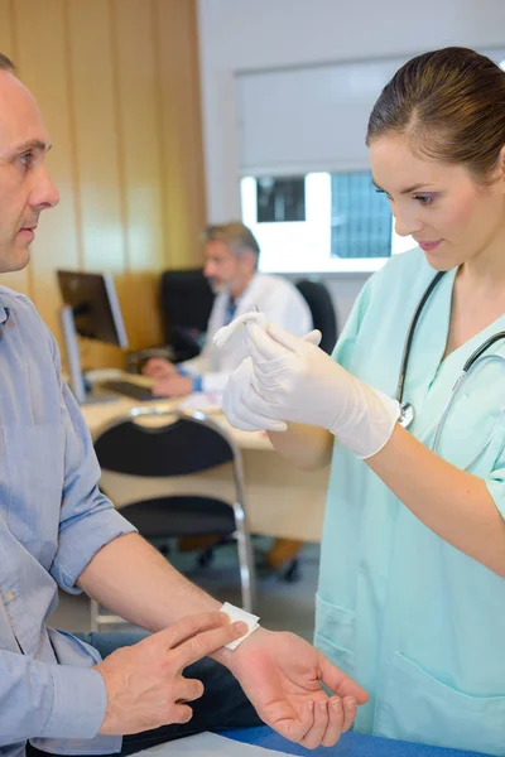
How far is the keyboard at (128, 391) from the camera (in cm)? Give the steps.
Edges: (101, 382), (159, 398)
True span ~ 25.0 cm
Span in the image = sqrt((159 - 101)**2 + (398 - 382)**2) = 60 px
Focal length ~ 780 px
Depth = focal length * true span / span in the image = 780 * 25.0 / 60 = 325.0 cm
